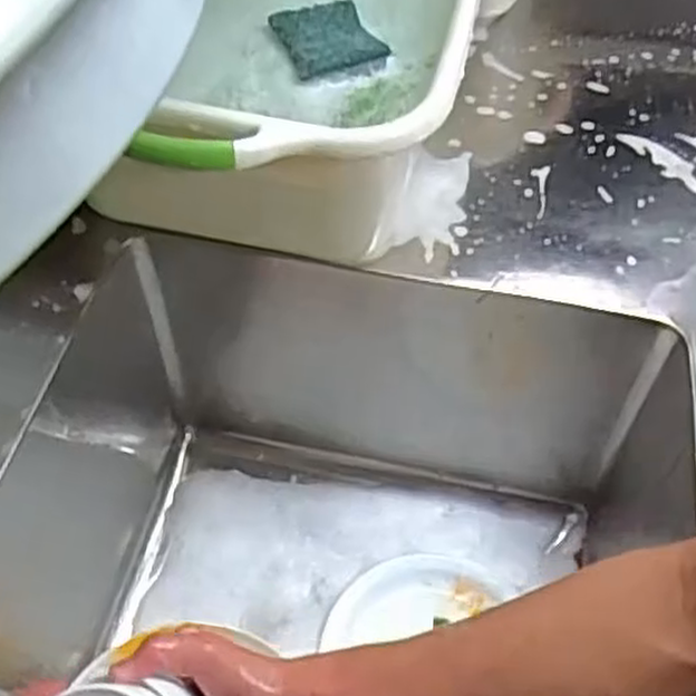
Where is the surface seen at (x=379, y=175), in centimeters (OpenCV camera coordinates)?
(2.8, -15.2, 73.4)

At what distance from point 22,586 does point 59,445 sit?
20.3 centimetres

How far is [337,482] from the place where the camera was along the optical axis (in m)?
1.041

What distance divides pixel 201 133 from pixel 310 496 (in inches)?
21.83

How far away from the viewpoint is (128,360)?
3.515ft

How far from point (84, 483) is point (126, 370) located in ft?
0.494

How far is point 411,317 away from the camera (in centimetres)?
82.6

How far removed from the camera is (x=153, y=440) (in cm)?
108.5

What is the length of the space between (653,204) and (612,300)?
0.131 meters

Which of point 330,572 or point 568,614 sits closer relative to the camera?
point 568,614

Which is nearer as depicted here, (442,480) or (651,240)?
(651,240)

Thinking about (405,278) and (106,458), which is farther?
(106,458)

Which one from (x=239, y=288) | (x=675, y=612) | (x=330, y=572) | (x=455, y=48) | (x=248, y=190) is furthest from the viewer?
(x=330, y=572)

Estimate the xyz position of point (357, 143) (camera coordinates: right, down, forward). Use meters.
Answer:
(0.007, -0.145, 0.585)

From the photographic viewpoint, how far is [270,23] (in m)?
0.779

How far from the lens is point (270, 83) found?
2.419 ft

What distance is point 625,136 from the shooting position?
2.832 ft

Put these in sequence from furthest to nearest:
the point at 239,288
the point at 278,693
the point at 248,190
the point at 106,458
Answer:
the point at 106,458, the point at 239,288, the point at 248,190, the point at 278,693

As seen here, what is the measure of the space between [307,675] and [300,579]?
454mm

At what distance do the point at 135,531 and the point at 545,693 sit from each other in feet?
2.140

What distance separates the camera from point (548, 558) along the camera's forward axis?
0.980 meters

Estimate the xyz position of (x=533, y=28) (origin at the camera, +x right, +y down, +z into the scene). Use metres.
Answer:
(0.252, -0.435, 1.116)

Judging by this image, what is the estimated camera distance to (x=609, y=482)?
0.948 meters
